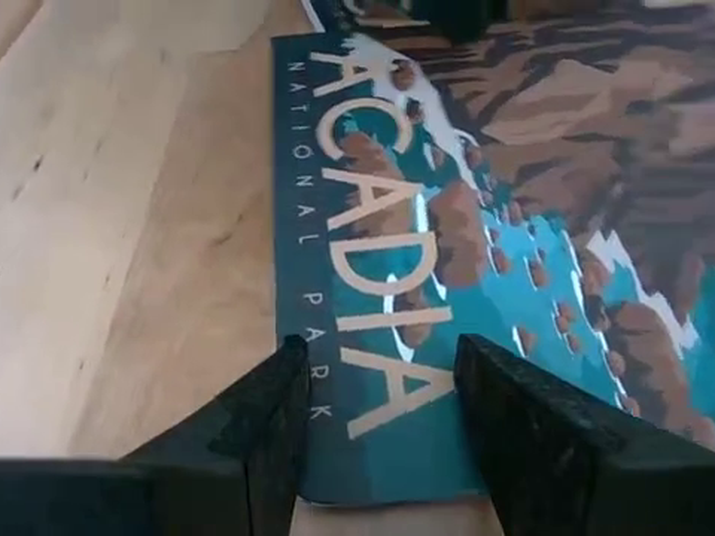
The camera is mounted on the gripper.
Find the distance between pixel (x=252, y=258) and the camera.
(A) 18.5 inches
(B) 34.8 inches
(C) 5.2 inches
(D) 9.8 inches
(C) 5.2 inches
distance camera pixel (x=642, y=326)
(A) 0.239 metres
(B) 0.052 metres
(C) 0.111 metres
(C) 0.111 metres
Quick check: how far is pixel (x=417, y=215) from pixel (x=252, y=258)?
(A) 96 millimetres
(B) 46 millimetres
(B) 46 millimetres
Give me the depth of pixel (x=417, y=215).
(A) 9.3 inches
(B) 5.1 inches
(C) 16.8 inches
(B) 5.1 inches
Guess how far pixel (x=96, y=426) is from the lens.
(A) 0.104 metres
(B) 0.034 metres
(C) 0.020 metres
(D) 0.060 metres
(A) 0.104 metres
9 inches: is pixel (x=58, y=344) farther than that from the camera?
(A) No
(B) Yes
(A) No
